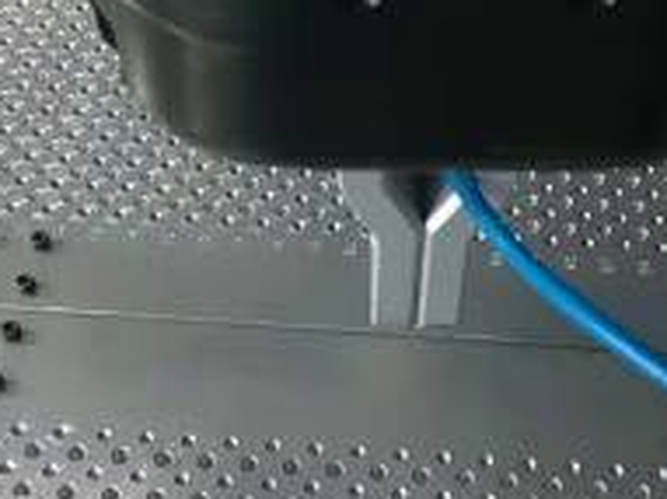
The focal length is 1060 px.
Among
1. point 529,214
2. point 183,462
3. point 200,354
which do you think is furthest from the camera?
point 529,214

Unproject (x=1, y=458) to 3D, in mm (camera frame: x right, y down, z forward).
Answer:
(-153, 96, 490)

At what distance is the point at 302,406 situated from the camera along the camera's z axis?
0.511 metres

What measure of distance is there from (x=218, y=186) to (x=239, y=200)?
0.018 m

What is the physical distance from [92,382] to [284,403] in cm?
9.5

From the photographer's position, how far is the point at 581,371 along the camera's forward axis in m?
0.528

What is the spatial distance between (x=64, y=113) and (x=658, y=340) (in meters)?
0.367

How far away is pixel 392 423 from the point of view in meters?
0.506

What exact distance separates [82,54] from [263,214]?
0.183 meters

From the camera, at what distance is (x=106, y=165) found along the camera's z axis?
2.014 ft

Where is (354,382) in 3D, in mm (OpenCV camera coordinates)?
(10, 65, 521)

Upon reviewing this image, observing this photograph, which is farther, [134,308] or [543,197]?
[543,197]

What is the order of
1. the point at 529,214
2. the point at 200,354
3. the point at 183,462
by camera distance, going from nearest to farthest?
the point at 183,462, the point at 200,354, the point at 529,214

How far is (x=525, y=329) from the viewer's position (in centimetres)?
54.4

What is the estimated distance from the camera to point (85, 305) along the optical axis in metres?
0.548

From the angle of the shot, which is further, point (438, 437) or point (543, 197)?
point (543, 197)

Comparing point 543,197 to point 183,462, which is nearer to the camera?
point 183,462

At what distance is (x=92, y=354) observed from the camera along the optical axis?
1.736ft

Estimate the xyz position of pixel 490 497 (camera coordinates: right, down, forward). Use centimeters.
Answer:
(7.2, 11.3, 48.3)

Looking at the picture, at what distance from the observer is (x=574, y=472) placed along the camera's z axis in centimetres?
49.2

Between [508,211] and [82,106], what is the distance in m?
0.265

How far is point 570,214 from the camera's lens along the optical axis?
1.955ft

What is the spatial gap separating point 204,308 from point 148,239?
58 millimetres
